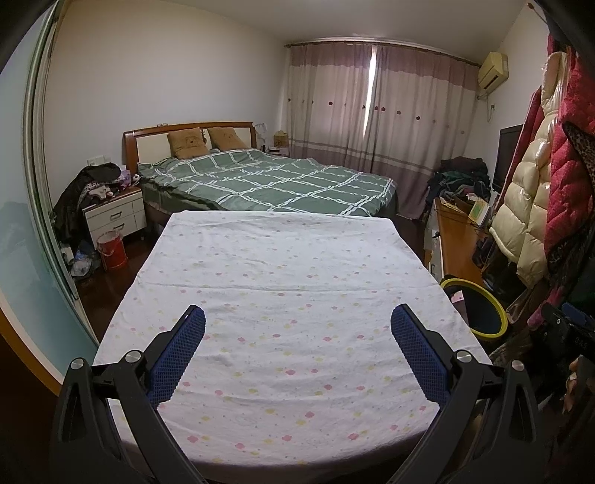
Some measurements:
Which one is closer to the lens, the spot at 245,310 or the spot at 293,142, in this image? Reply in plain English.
The spot at 245,310.

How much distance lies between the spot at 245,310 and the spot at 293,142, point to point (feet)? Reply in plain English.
Roughly 11.5 feet in a straight line.

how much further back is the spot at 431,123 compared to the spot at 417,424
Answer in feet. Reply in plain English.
Something like 7.0 feet.

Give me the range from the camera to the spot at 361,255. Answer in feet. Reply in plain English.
That's 1.7 feet.

